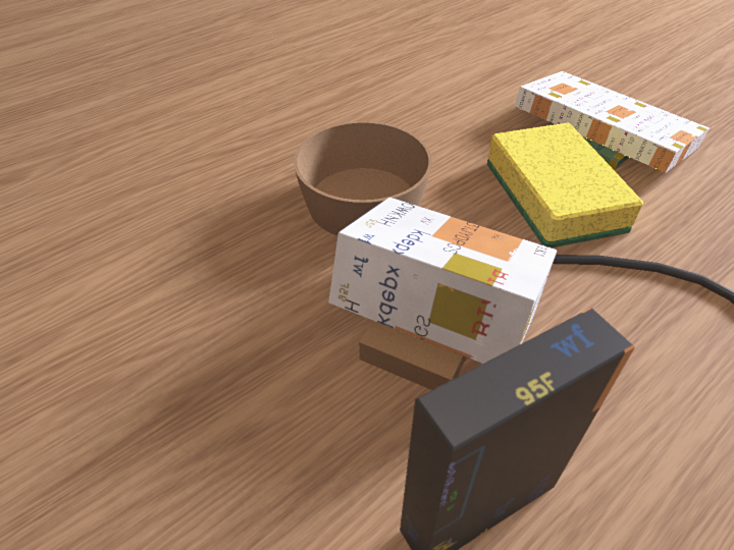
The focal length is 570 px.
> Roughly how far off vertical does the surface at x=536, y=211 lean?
~0 deg.
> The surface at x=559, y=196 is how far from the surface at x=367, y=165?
~15 centimetres.
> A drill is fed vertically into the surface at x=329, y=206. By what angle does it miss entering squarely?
~82 deg.
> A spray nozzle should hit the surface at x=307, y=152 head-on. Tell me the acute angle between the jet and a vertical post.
~82 deg.
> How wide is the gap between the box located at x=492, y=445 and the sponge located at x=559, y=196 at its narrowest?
~16 centimetres.
